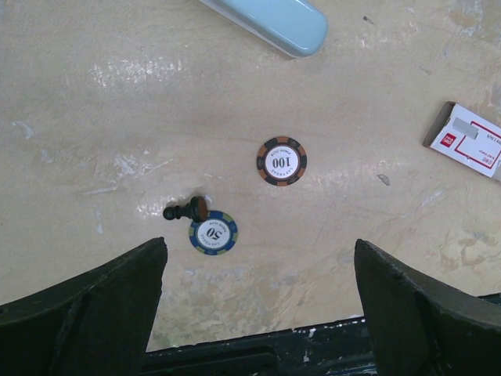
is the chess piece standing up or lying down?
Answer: It's lying on its side.
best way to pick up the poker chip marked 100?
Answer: Pinch it by opposite edges, fingertips close to the table.
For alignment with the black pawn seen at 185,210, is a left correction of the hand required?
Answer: yes
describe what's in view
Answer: A gripper's two dark fingers over a scuffed beige surface with two poker chips, a dark chess piece, a red-and-white box and part of a light blue object.
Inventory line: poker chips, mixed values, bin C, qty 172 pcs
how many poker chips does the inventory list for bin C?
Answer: The inventory lists 172 pcs.
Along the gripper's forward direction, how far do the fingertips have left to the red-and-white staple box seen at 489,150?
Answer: 12.8 cm
